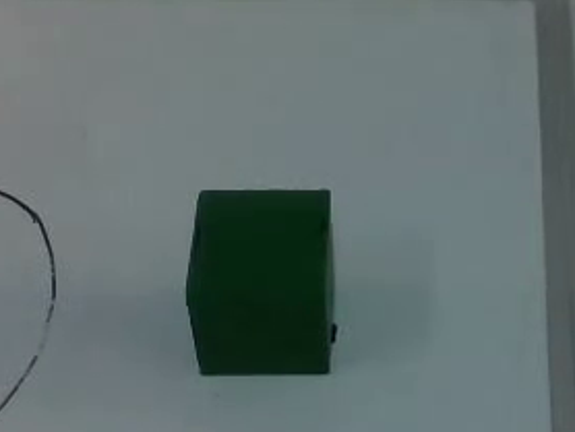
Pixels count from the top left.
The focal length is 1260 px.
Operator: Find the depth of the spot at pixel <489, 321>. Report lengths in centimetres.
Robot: about 48.1 cm
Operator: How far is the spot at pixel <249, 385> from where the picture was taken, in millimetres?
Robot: about 470 mm
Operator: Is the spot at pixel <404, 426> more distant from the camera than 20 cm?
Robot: yes
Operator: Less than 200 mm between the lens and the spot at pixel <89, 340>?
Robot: no
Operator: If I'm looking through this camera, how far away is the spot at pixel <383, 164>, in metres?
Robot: about 0.547 m
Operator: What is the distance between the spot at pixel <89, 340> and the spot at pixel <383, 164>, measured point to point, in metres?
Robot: about 0.148 m
